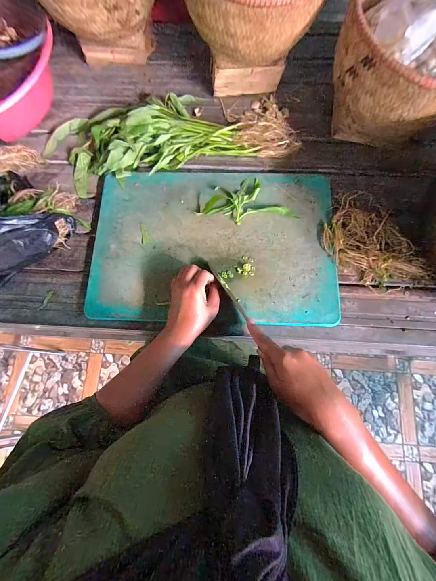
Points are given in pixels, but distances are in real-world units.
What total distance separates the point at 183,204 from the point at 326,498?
18.30 inches

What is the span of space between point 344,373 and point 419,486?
638mm

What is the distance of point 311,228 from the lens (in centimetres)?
46.3

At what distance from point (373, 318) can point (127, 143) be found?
1.886 feet

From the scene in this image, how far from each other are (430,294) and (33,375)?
66.42 inches

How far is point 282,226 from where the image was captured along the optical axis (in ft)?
1.523

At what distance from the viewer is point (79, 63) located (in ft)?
1.965

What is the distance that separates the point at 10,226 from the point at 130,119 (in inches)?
12.20

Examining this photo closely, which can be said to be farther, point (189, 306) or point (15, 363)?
point (15, 363)

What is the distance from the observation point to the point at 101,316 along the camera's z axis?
442 mm

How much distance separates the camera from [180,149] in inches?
19.71

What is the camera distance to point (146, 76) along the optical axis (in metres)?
0.587

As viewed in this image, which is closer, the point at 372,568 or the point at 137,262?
the point at 372,568

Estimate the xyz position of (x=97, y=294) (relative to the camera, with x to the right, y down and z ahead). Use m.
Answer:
(-0.220, 0.008, 0.447)

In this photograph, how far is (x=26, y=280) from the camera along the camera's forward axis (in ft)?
1.558

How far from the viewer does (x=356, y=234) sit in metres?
0.456

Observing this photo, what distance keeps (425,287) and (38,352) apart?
1635 mm

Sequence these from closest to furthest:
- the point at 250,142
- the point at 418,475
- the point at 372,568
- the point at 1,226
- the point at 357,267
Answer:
the point at 372,568 → the point at 1,226 → the point at 357,267 → the point at 250,142 → the point at 418,475

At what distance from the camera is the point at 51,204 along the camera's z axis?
1.425 feet

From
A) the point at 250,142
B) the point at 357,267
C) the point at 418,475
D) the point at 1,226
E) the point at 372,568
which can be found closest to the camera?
the point at 372,568

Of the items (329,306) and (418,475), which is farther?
(418,475)

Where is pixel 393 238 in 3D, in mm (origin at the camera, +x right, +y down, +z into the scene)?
(319, -94, 447)

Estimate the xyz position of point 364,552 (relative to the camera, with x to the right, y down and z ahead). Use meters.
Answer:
(0.097, 0.174, 0.163)
